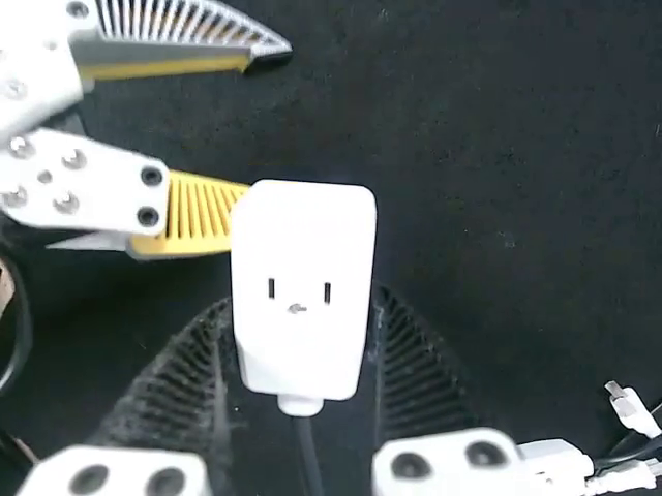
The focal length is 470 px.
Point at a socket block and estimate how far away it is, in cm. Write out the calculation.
Pixel: (301, 257)
Opposite edges: (232, 294), (369, 303)
Size in the image = sqrt((369 - 232)**2 + (303 - 294)**2) = 137 px
Real size ~ 3.3 cm
Depth = focal length * real size / size in the image = 470 * 3.3 / 137 = 11.3 cm
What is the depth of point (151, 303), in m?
0.25
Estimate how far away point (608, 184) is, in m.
0.28
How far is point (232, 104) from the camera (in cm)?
25.1
